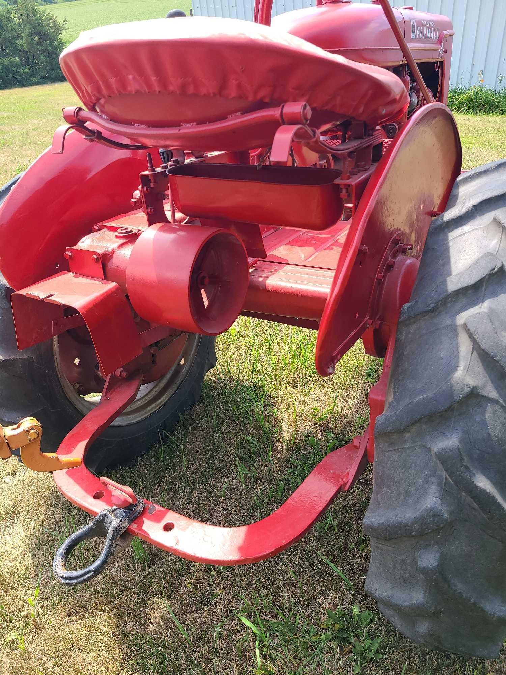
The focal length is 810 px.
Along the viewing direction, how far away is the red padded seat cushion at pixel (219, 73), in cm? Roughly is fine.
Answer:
117 centimetres.
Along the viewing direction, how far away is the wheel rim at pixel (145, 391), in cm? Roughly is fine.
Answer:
211 centimetres.
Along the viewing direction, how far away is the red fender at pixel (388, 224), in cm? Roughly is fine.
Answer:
139 centimetres.
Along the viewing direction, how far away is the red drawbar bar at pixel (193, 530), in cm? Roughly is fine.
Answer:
147 centimetres.
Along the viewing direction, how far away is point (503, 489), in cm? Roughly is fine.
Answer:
122 centimetres.
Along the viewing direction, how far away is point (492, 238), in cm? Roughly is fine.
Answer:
134 centimetres.
